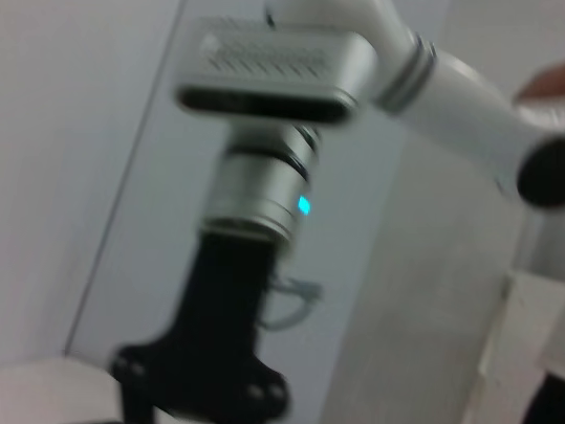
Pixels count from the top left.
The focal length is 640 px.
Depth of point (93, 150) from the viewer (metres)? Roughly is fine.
roughly 0.90 m
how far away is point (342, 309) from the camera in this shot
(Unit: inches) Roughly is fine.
roughly 39 in
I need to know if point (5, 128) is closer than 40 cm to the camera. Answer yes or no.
no
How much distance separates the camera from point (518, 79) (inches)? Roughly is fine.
roughly 73 in
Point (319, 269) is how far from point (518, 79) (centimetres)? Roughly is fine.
roughly 117 cm
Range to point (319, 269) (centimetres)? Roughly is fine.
roughly 98 cm
